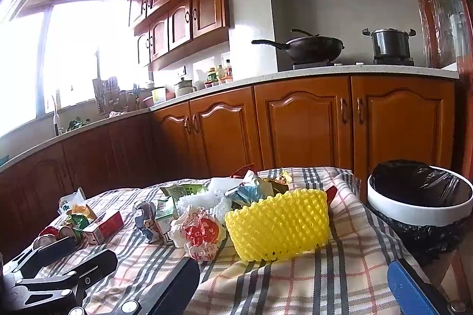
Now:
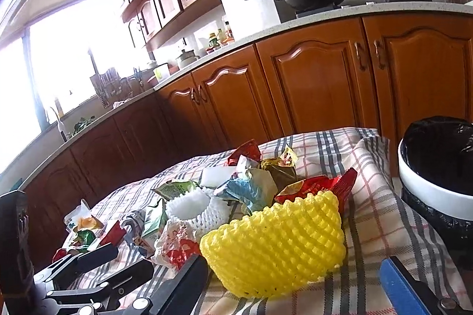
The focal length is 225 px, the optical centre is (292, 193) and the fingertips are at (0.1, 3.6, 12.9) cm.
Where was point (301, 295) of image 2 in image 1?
[298, 261]
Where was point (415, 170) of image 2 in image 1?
[379, 192]
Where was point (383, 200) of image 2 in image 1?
[355, 209]
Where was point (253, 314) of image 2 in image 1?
[261, 272]
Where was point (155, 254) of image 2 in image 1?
[172, 230]
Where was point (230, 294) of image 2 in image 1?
[238, 262]
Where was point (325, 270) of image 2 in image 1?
[315, 244]
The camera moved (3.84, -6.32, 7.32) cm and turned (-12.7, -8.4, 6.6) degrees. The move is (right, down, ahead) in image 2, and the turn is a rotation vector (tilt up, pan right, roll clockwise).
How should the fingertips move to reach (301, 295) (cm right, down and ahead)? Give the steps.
In image 1: (298, 261)
Lens distortion: small
Without the rotation = (298, 261) rotated by (12.7, 8.4, -6.6) degrees = (335, 207)
Disparity in y = 207 − 295 = -88 px
Pixels from centre = 207 − 193 = 14 px
Depth = (focal length × move down − pixels from centre × move ahead) / disparity = (225 × (-6.32) − 14 × 7.32) / (-88) = (-1422 − 102.48) / (-88) = -1524.48 / (-88) = 17.3 cm
Right of the camera ≈ 0.7 cm
Down from the camera ≈ 8.6 cm
Offset = (right, down, depth) − fingertips = (0.7, 8.6, 17.3) − (0.1, 3.6, 12.9) = (0.6, 5.0, 4.4) cm
Between the fingers? no
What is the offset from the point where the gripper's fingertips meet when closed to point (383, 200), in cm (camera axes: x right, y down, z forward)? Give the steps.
In image 1: (355, 209)
Lens distortion: small
Without the rotation = (355, 209) rotated by (12.7, 8.4, -6.6) degrees = (392, 148)
Disparity in y = 148 − 200 = -52 px
Pixels from centre = 148 − 193 = -45 px
Depth = (focal length × move down − pixels from centre × move ahead) / disparity = (225 × (-6.32) − (-45) × 7.32) / (-52) = (-1422 − (-329.4)) / (-52) = -1092.6 / (-52) = 21.0 cm
Right of the camera ≈ 9.0 cm
Down from the camera ≈ 0.7 cm
Offset = (right, down, depth) − fingertips = (9.0, 0.7, 21.0) − (0.1, 3.6, 12.9) = (8.9, -2.9, 8.1) cm
Between the fingers? no
